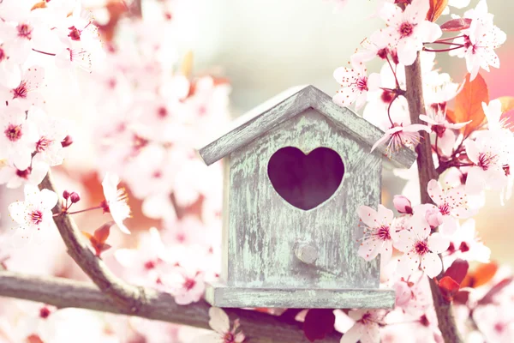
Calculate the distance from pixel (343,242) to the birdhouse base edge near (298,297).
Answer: ~35 mm
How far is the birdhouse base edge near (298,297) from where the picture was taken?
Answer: ~470 mm
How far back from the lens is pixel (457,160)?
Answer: ~471 mm
